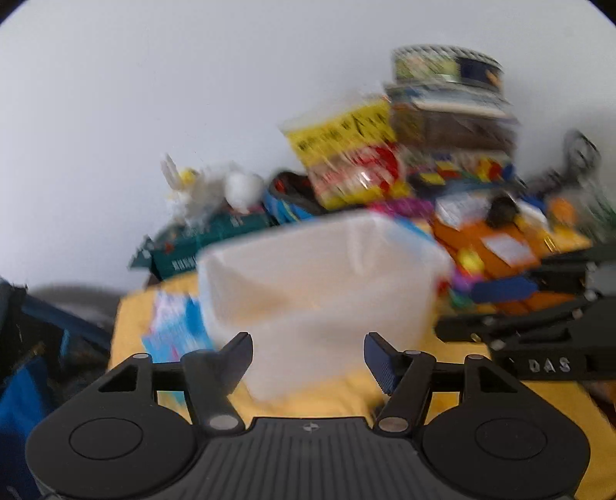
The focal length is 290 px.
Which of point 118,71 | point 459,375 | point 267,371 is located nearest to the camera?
point 459,375

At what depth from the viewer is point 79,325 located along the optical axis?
546 millimetres

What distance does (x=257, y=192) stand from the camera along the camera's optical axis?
619mm

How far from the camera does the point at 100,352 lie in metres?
0.641

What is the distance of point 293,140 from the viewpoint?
0.662 metres

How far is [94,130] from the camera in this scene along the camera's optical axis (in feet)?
1.661

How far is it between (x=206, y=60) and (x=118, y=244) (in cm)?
53.9

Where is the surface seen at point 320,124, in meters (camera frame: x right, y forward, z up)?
(0.031, 0.626, 0.362)

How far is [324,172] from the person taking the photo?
614 millimetres

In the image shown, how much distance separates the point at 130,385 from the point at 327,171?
604mm

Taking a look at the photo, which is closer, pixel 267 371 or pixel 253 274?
pixel 267 371

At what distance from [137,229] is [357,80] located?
27.74 inches

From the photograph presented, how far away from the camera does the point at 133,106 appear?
514 mm

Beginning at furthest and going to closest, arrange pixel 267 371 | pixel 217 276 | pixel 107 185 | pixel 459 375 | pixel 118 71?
pixel 107 185, pixel 118 71, pixel 217 276, pixel 267 371, pixel 459 375

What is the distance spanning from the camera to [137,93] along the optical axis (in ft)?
1.640

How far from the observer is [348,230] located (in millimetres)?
418

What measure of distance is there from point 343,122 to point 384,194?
202mm

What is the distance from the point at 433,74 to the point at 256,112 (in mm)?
416

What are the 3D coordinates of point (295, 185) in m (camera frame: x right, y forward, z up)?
(-0.026, 0.645, 0.205)

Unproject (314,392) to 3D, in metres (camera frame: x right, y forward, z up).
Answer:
(0.009, 0.317, -0.139)

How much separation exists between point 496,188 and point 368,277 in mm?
381

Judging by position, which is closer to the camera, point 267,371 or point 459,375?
point 459,375

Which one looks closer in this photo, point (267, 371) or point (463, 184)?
point (267, 371)
